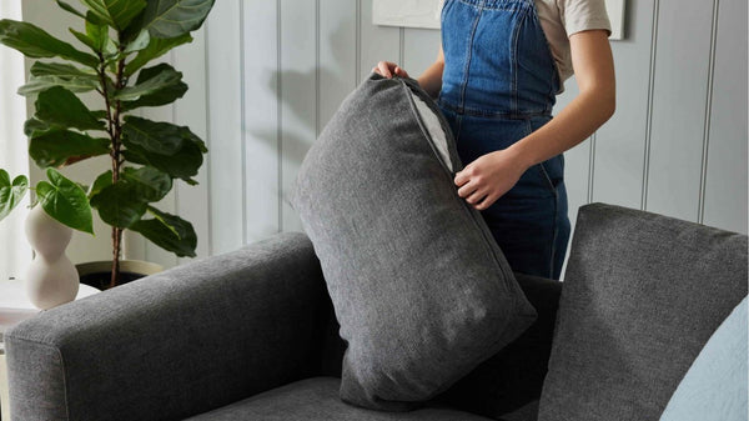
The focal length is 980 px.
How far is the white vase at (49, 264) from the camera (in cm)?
216.4
